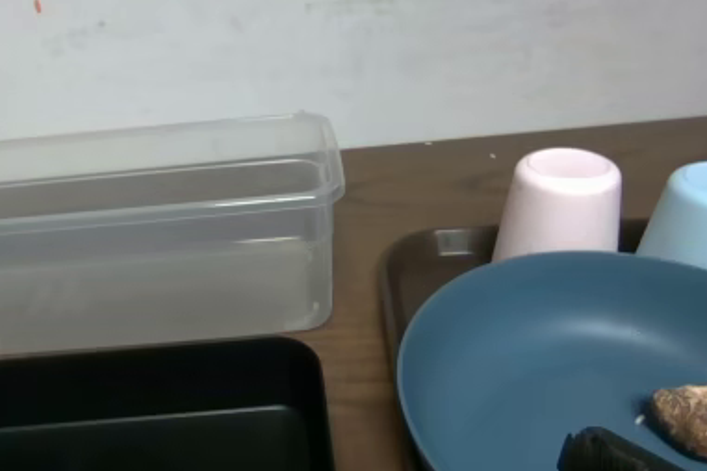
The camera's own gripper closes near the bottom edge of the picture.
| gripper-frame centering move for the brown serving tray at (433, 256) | right by 4.3 inches; down by 4.7 inches |
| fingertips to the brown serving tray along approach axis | 12.2 inches |
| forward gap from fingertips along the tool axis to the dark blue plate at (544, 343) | 7.7 inches |
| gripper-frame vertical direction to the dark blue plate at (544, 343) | down |
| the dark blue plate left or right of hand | right |
